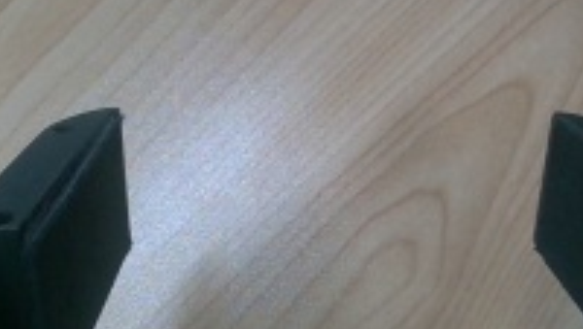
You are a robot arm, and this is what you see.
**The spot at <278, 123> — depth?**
Approximately 15.3 centimetres.

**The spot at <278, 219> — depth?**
Approximately 14.6 centimetres.

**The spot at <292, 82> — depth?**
Approximately 15.7 centimetres.

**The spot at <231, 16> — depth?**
Approximately 16.3 centimetres.

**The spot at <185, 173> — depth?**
Approximately 14.9 centimetres.

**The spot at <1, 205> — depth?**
Approximately 7.2 centimetres.

